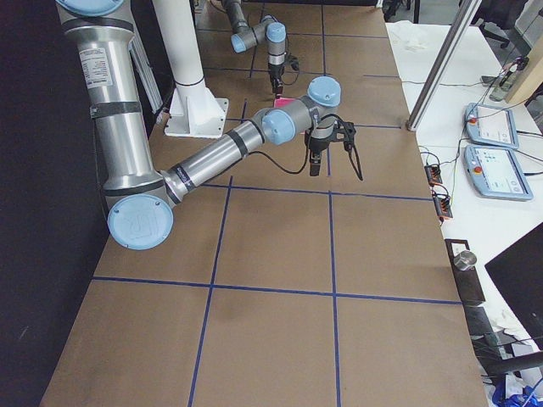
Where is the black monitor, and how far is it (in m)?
(517, 271), 0.887 m
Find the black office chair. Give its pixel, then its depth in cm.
(502, 13), 299.8 cm
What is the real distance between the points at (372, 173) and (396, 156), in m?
0.15
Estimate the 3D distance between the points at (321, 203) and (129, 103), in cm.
80.4
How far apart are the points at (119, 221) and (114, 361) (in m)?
0.55
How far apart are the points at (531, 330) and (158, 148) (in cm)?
145.3
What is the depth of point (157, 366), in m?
0.89
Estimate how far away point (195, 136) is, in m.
1.41
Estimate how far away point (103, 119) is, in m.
0.57
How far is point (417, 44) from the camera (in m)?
2.03
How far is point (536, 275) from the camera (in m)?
0.82
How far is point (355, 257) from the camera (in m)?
1.08
